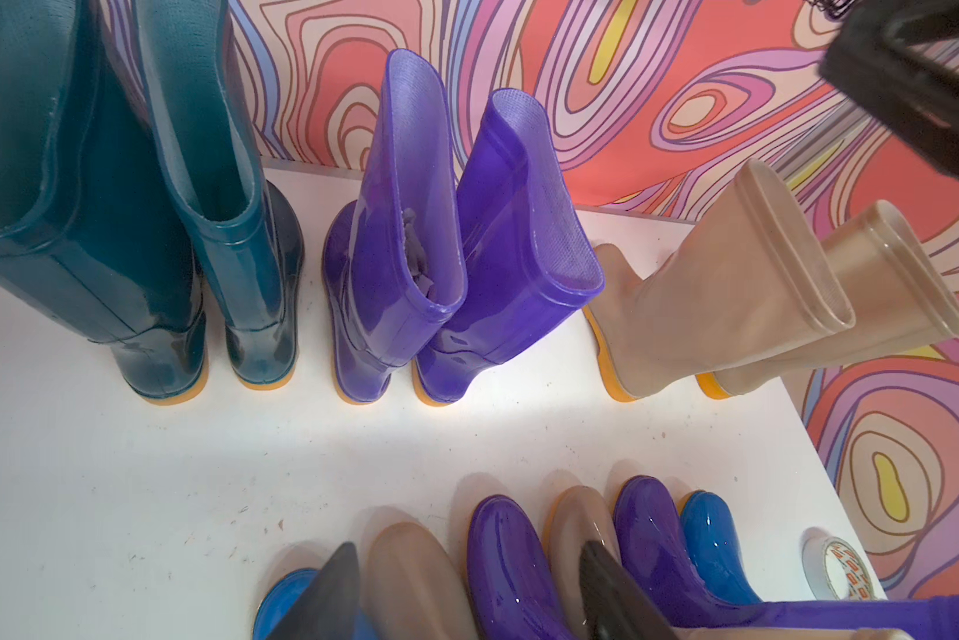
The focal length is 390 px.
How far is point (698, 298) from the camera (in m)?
0.410
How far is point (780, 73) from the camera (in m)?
0.576
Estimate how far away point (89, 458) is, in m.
0.328
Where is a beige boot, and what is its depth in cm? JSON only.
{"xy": [744, 294], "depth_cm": 36.3}
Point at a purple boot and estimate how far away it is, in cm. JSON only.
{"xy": [395, 278], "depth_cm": 19.8}
